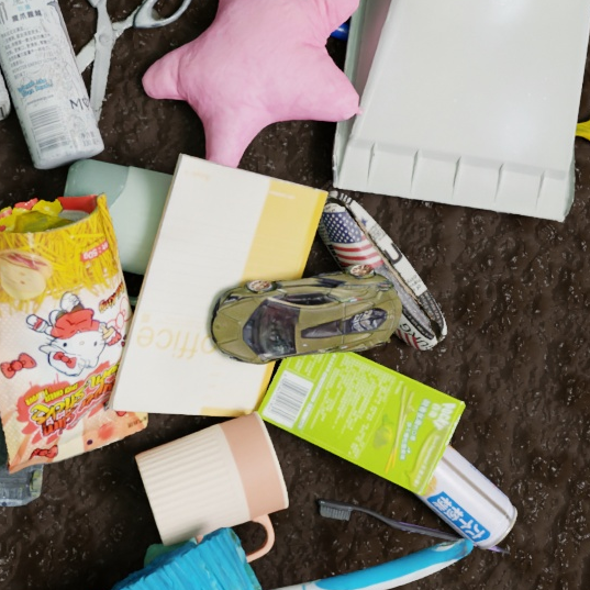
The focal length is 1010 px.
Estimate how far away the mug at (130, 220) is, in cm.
81.5
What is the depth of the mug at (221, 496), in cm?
82.6
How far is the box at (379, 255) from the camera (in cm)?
87.1
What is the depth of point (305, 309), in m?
0.80
